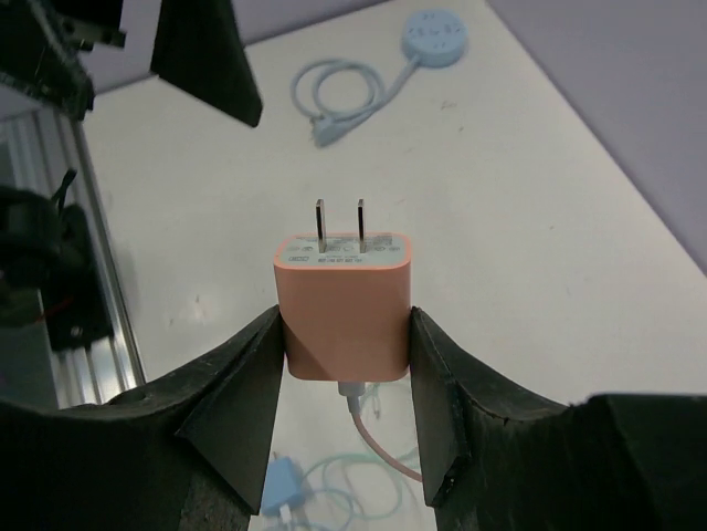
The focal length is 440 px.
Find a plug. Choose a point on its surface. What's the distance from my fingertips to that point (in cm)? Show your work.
Where the fingertips would meet: at (346, 317), depth ~ 14.9 cm
Plug: at (343, 282), depth ~ 12.7 cm
Forward = object depth - fingertip depth = 12.7 - 14.9 = -2.2 cm
Right of the fingertips ~ 0.0 cm
Down from the fingertips ~ -1.3 cm
Total distance = sqrt(forward**2 + right**2 + down**2) = sqrt((-2.2)**2 + 0.0**2 + (-1.3)**2) = 2.6 cm
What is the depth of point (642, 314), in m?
0.54
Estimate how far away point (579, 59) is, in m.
0.62
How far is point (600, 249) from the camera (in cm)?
57.8
